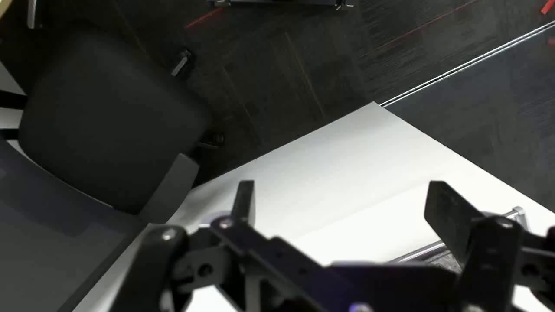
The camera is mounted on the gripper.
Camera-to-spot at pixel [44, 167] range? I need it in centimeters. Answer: 98.9 centimeters.
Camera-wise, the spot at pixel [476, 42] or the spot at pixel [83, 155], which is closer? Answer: The spot at pixel [83, 155].
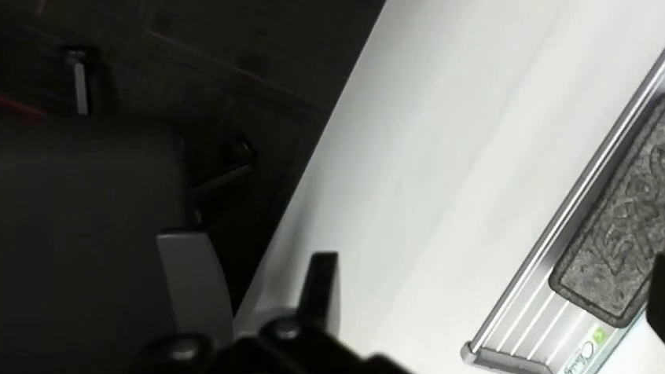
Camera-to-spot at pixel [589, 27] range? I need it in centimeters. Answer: 49.1 centimeters.
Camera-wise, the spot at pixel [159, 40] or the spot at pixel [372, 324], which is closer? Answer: The spot at pixel [372, 324].
